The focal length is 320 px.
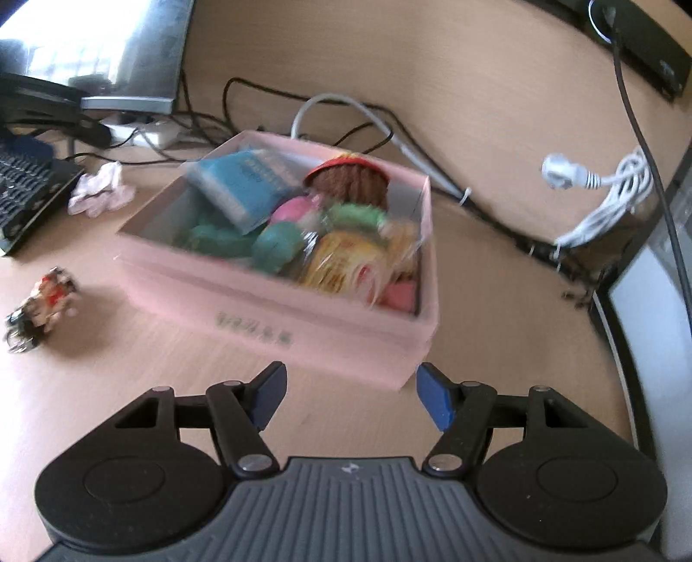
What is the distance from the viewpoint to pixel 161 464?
0.166ft

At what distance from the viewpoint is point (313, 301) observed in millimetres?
164

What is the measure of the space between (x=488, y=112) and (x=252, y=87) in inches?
10.98

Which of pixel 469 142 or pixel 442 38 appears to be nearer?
pixel 442 38

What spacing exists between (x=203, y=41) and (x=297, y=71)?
15.3 centimetres

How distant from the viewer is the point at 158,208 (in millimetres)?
195

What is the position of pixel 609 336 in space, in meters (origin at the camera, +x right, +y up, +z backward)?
(0.310, -0.048, -0.278)

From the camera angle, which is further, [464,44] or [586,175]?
[464,44]

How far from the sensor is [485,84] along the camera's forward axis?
0.932 ft

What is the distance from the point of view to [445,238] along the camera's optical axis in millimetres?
354

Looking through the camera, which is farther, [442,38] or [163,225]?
[442,38]

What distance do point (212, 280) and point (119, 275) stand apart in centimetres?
13.1

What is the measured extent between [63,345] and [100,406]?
6.4 cm

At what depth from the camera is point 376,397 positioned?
0.675 ft

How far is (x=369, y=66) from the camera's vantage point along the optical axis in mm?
309

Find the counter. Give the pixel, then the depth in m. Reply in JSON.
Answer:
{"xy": [130, 388], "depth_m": 0.171}

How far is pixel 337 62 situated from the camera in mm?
313

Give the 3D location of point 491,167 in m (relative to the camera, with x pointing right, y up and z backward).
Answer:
(0.186, 0.155, -0.348)
